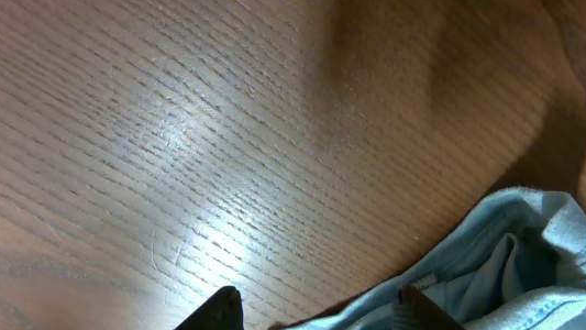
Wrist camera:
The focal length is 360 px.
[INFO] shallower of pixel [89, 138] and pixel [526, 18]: pixel [526, 18]
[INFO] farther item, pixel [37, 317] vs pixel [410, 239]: pixel [37, 317]
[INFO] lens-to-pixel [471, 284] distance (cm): 15.2
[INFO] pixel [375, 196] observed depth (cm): 14.9
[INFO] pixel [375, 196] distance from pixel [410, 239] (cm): 2.8
